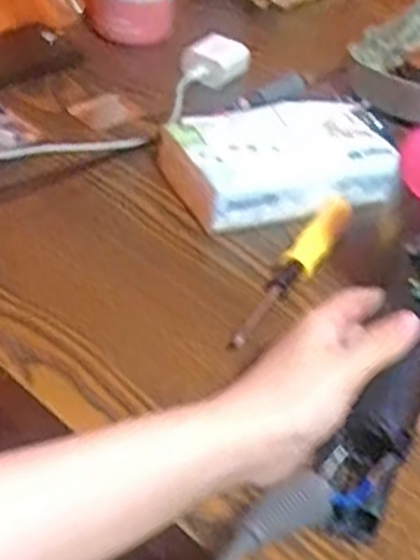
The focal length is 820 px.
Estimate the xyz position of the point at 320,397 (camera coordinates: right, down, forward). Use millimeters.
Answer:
(50, 53, 376)

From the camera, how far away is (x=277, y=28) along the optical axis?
2.652ft

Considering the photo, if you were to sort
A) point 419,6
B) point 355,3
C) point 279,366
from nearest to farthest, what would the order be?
point 279,366
point 419,6
point 355,3

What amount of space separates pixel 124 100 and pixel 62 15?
3.95 inches

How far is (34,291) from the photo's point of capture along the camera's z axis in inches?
21.22

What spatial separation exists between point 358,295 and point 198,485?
0.138m

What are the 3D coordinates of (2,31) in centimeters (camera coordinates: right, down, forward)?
(-16.8, -20.0, 65.4)

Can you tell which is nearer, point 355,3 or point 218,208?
point 218,208

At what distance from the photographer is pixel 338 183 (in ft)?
1.797

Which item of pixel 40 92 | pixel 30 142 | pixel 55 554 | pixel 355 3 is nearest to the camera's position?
pixel 55 554

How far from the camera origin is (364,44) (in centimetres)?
68.4

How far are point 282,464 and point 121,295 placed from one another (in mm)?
214

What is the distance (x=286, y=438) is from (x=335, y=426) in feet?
0.087

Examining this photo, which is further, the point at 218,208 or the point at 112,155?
the point at 112,155

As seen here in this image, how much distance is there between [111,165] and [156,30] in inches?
7.25

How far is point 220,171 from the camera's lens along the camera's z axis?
51.8 cm

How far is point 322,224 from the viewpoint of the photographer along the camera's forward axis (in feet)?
1.735

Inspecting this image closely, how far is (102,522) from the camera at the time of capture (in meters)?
0.331

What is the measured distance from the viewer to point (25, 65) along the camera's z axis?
2.115 feet

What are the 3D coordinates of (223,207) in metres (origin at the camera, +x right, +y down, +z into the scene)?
(0.008, -0.046, 0.515)

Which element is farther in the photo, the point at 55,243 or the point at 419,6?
the point at 419,6

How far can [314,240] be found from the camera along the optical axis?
20.22 inches

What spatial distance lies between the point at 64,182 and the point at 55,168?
0.44 inches
